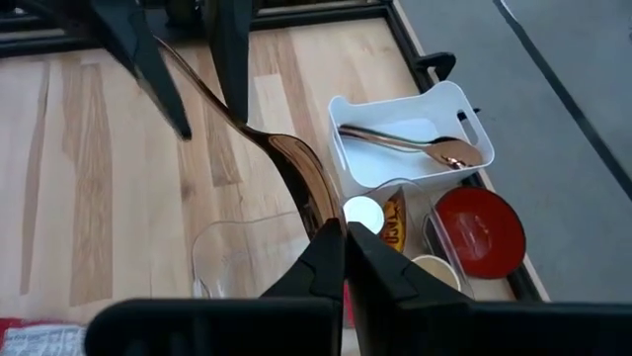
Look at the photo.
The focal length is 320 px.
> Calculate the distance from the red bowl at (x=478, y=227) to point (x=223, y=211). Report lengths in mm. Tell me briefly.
Taking depth into account, the red bowl at (x=478, y=227) and point (x=223, y=211) are 335 mm apart.
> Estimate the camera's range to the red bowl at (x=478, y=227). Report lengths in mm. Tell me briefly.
The distance between the lens and the red bowl at (x=478, y=227) is 411 mm.
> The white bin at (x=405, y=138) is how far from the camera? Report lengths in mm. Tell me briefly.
The camera is separated from the white bin at (x=405, y=138) by 457 mm.
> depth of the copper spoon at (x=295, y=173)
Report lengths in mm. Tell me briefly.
In this image, the depth of the copper spoon at (x=295, y=173) is roughly 124 mm.
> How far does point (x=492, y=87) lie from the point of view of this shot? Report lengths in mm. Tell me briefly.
From where the picture was taken, point (x=492, y=87) is about 1761 mm away.
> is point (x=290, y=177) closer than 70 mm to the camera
No.
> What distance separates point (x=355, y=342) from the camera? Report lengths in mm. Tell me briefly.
Point (x=355, y=342) has a depth from the camera of 382 mm.
